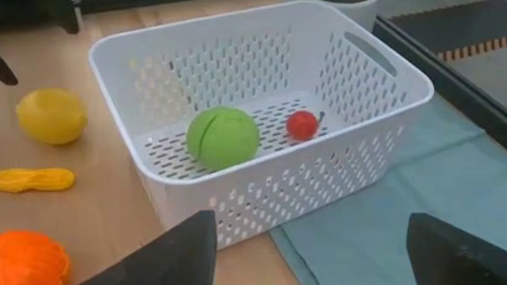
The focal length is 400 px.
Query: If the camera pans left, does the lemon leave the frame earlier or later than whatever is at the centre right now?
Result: later
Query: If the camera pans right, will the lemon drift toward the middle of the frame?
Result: no
